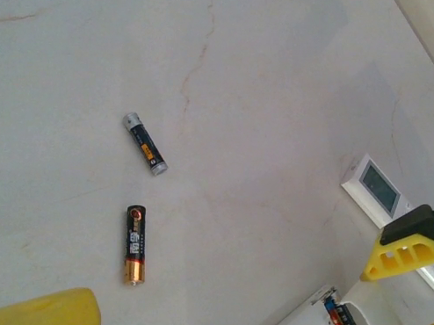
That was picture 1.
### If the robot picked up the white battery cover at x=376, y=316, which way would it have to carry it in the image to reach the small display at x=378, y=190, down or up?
Up

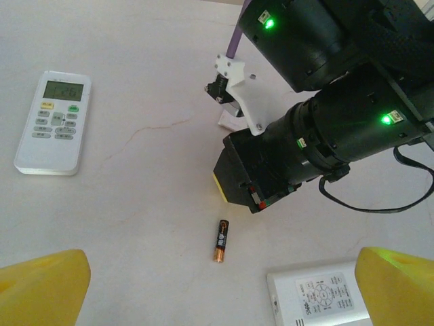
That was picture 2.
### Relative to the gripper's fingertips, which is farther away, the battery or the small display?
The small display

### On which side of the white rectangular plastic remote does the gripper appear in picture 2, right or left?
Right

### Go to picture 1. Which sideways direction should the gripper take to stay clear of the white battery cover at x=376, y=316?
Left

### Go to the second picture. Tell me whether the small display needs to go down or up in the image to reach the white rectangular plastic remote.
Down

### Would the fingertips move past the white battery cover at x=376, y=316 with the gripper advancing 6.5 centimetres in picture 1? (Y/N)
N

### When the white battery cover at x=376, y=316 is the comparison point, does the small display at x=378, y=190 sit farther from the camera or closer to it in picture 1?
Farther

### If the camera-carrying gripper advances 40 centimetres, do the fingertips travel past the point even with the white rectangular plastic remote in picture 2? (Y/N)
Y

